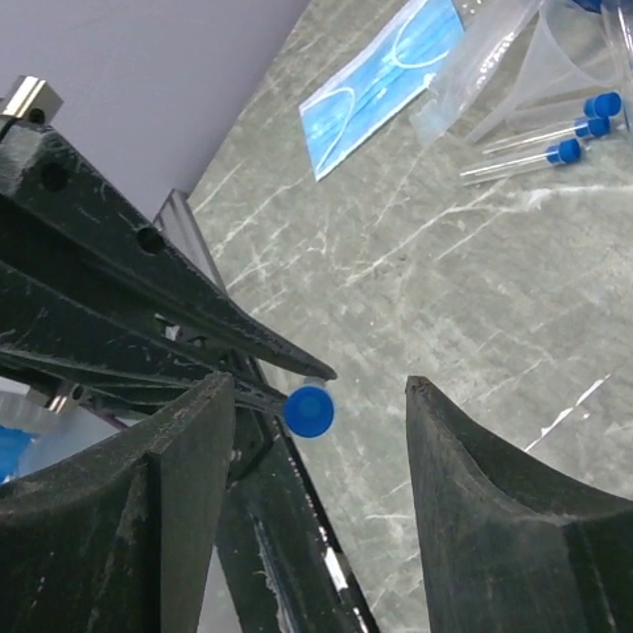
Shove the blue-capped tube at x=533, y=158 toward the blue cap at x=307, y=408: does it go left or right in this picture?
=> left
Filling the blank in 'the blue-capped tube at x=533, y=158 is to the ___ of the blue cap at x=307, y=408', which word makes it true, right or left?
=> right
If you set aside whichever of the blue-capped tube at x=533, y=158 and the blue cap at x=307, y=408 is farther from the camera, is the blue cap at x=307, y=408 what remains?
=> yes
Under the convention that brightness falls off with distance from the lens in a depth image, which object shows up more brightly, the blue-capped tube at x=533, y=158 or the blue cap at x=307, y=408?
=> the blue cap
